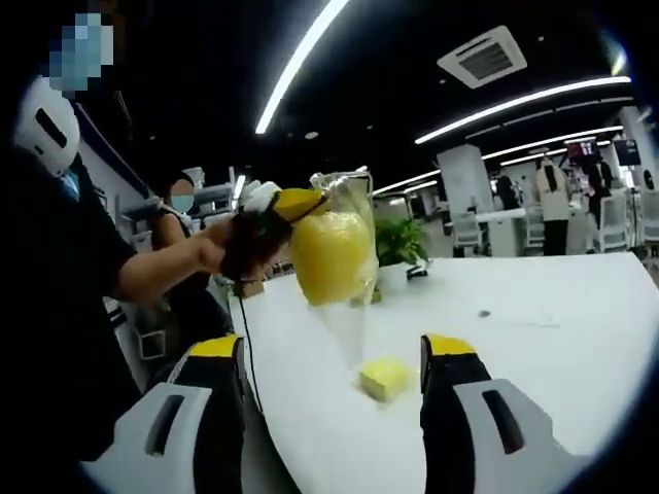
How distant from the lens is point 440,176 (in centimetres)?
504.5

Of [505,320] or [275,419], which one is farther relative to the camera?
[505,320]

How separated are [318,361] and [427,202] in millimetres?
5402

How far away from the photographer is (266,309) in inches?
41.14

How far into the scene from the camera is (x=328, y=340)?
612 mm

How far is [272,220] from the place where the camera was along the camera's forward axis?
21.0cm

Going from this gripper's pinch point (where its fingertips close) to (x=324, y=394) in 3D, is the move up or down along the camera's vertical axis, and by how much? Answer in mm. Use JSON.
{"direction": "down", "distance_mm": 254}

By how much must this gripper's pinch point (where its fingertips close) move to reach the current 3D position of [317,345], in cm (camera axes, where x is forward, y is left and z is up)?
(46.6, 5.2, -24.4)

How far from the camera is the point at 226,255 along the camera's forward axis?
0.260 m

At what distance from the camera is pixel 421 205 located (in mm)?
5137

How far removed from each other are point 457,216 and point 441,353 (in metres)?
3.732

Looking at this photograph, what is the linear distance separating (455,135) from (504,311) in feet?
17.266

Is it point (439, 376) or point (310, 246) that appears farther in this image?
point (310, 246)

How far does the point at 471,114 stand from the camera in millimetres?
2703

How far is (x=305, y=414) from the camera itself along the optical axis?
316mm

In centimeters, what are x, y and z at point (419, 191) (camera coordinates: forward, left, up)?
(513.9, -225.5, 133.4)

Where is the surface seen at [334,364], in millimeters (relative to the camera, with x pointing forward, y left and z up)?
(477, -7, -297)

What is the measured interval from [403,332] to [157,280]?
0.584m

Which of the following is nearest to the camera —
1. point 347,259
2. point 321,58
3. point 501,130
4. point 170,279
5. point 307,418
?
point 347,259

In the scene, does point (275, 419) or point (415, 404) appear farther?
point (275, 419)

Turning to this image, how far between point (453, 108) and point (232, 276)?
4230 mm

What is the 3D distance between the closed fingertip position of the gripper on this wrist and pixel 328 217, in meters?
0.084

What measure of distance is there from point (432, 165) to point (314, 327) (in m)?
5.745

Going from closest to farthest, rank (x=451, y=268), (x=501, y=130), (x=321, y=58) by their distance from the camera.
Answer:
(x=451, y=268), (x=321, y=58), (x=501, y=130)

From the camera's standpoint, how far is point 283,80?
1.696 m

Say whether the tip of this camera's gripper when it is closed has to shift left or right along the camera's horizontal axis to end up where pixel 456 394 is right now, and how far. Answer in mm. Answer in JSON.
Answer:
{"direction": "right", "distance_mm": 33}

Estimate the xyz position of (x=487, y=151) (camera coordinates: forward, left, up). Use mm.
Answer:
(4458, -4299, 2544)
